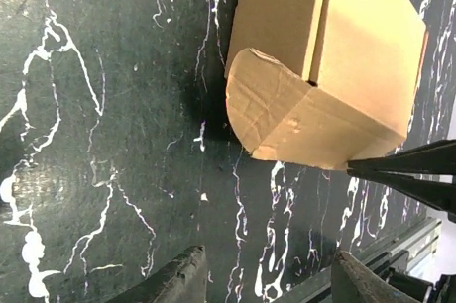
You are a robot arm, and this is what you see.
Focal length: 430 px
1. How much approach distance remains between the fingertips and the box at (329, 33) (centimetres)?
12.2
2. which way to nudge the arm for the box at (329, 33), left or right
right
